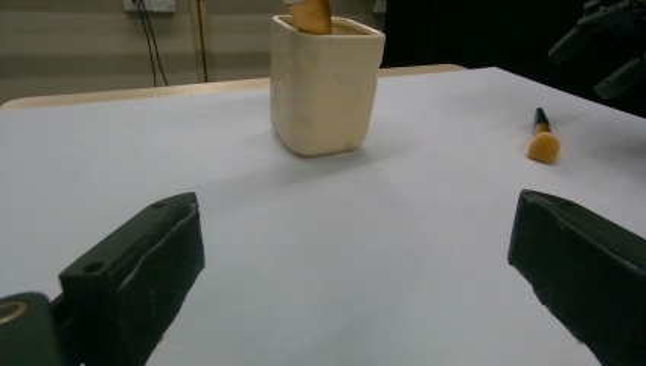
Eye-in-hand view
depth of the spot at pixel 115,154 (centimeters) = 28.6
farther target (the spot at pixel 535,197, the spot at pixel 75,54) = spot at pixel 75,54
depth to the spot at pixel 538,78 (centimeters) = 110.7
